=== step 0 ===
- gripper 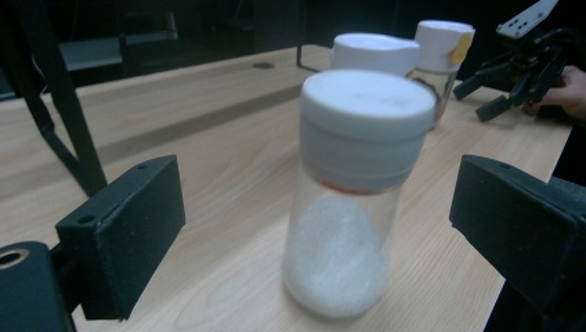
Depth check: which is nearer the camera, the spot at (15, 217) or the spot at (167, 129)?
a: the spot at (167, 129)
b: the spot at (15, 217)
b
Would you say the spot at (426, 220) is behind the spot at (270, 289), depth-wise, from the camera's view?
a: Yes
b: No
a
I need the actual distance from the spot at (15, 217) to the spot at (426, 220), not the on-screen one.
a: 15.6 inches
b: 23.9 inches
a
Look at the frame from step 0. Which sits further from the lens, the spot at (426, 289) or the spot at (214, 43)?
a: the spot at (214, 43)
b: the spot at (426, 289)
a
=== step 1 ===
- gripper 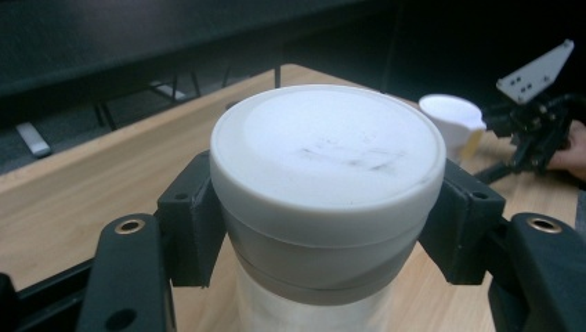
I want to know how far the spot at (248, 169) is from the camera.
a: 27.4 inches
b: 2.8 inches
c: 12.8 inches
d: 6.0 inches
b
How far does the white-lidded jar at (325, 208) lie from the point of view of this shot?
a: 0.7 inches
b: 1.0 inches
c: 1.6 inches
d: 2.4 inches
d
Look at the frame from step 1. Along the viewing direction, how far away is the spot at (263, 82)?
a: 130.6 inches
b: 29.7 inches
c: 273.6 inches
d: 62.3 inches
b
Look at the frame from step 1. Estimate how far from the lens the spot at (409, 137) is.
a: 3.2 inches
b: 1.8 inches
a
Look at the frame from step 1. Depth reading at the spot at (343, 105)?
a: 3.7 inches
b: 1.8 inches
a
